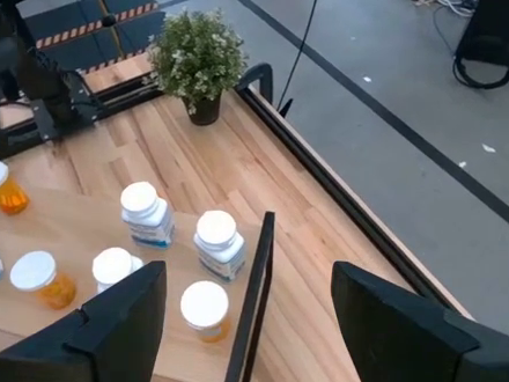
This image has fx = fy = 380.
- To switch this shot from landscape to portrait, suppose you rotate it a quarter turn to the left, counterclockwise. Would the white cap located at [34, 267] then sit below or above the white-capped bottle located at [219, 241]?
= below
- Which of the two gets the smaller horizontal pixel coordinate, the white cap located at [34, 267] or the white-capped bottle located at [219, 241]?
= the white cap
